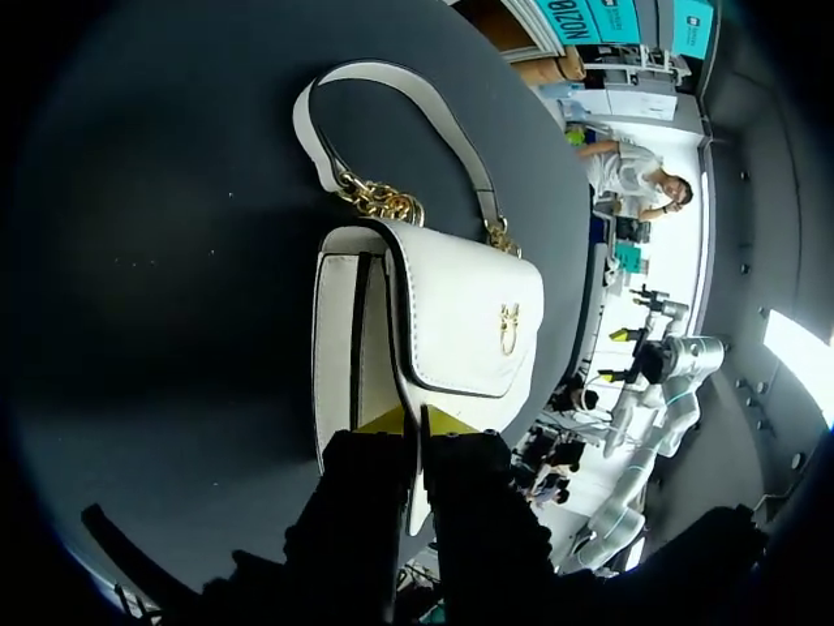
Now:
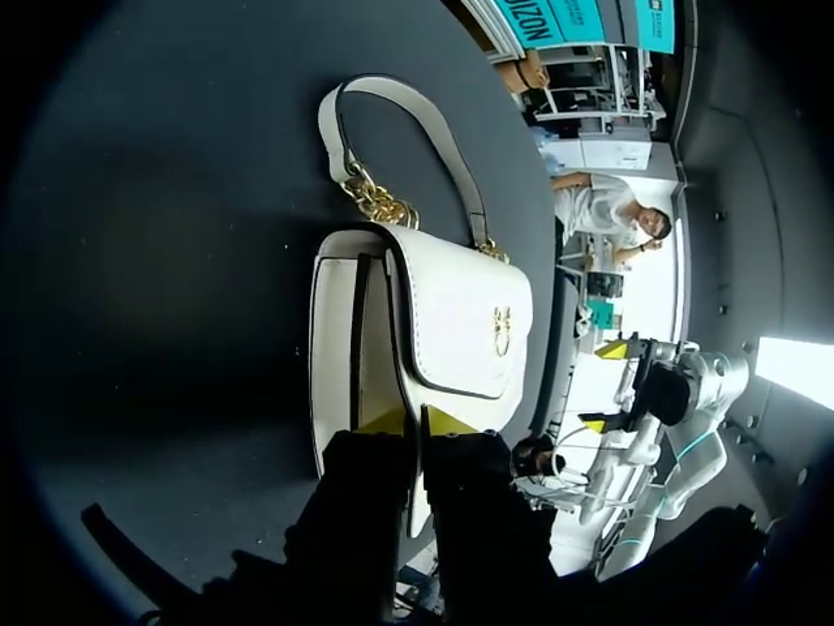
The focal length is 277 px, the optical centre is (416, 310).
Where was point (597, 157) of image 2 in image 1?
[623, 106]
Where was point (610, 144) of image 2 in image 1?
[636, 95]
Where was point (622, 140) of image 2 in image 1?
[647, 92]
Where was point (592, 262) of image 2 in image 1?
[620, 207]
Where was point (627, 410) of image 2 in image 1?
[628, 369]
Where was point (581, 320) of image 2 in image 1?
[610, 271]
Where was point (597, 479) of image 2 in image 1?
[619, 416]
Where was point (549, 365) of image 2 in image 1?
[581, 318]
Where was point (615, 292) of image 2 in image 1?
[643, 238]
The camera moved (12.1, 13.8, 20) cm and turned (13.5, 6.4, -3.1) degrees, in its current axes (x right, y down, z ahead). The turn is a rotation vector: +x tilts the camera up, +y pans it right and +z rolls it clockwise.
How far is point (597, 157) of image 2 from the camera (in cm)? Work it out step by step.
In image 1: (623, 106)
Lens distortion: too large to triangulate
Depth by eye ≈ 302.1 cm
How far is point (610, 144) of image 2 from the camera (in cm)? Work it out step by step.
In image 1: (636, 95)
Lens distortion: too large to triangulate
Depth by eye ≈ 264.7 cm
